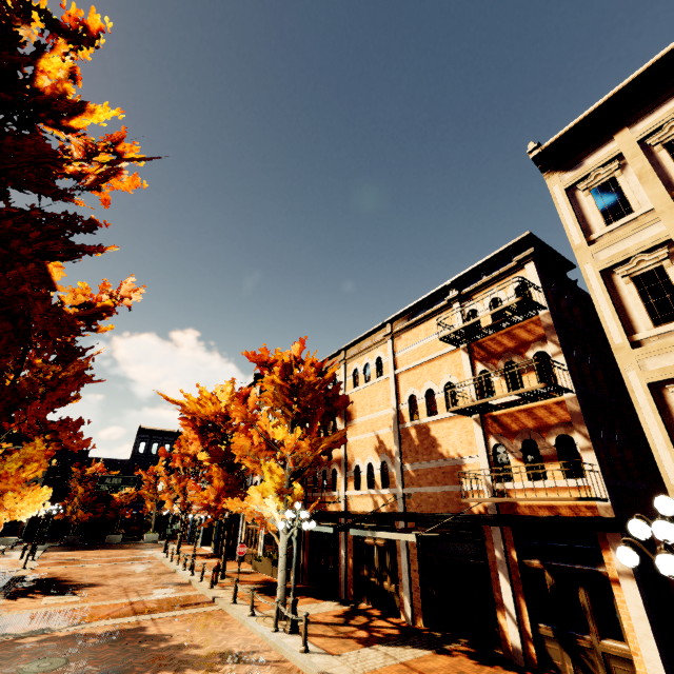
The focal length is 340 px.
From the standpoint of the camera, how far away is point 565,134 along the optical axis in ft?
32.0

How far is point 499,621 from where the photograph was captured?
9.41m

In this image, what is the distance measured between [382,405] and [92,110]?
548 inches

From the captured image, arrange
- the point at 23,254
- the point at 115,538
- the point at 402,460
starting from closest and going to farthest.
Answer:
1. the point at 23,254
2. the point at 402,460
3. the point at 115,538

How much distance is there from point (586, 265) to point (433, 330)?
6.26 meters

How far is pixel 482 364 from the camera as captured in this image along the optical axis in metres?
11.9

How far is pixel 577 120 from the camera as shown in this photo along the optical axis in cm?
948

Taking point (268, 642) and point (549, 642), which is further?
point (268, 642)

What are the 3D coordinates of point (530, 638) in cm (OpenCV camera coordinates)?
(500, 780, 871)

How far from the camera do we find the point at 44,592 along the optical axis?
15.8 m

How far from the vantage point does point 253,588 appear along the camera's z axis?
12516 millimetres

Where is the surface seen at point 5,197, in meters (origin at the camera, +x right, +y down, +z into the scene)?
(-3.67, -1.55, 3.74)

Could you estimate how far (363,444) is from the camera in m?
16.3

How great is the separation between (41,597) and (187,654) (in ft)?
35.7

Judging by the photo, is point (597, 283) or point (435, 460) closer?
point (597, 283)

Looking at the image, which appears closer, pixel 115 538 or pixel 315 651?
pixel 315 651

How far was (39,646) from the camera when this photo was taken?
9805 mm

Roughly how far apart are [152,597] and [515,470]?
1637 centimetres

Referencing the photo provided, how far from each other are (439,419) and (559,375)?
4.85 m

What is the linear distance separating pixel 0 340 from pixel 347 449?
1498cm

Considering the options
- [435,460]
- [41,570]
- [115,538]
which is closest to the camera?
[435,460]

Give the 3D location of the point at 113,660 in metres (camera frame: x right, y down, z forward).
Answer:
(-5.92, 8.57, 8.92)

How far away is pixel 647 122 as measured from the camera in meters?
8.58
